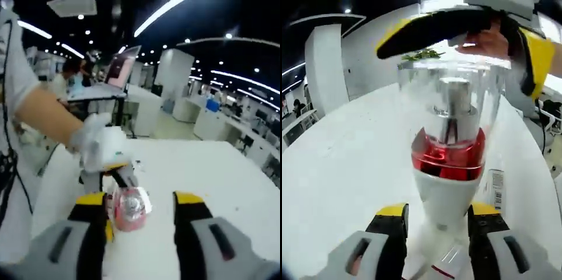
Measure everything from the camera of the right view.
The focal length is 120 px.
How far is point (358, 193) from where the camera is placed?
180 millimetres

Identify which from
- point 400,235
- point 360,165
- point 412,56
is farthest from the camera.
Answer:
point 412,56

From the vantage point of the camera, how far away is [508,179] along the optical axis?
0.167 metres

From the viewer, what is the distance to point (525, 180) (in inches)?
6.16

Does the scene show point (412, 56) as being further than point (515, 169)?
Yes

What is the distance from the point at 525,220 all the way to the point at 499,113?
0.410 metres

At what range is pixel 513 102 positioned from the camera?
0.957 meters

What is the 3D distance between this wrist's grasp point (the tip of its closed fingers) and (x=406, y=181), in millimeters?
85

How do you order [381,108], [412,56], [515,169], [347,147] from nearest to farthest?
1. [515,169]
2. [347,147]
3. [381,108]
4. [412,56]

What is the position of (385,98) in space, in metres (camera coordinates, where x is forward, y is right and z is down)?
(0.711, -0.229, -0.254)

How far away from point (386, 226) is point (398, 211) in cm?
2.1

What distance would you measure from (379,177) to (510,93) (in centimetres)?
129.3

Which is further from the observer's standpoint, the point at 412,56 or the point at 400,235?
the point at 412,56

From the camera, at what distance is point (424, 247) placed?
0.106 meters

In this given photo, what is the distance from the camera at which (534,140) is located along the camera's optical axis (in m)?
0.243

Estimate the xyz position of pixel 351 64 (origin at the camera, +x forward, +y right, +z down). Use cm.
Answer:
(243.5, -195.0, -202.9)

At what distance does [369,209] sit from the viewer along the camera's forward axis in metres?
0.156

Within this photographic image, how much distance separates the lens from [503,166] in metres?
0.193

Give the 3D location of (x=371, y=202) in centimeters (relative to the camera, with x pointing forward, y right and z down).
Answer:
(16.5, -8.3, 9.7)

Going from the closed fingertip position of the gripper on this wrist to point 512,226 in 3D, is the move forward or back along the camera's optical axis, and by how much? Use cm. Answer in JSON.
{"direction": "back", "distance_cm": 1.9}

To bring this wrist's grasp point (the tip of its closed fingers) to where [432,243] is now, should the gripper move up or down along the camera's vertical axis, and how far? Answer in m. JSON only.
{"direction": "down", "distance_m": 0.066}

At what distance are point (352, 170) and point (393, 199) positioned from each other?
4.85 inches

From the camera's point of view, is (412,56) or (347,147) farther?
(412,56)

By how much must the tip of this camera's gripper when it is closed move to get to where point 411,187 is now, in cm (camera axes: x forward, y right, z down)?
(6.5, -2.8, 1.7)

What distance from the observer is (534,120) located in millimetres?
921

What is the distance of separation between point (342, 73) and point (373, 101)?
2.257 metres

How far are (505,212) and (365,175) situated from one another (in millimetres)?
248
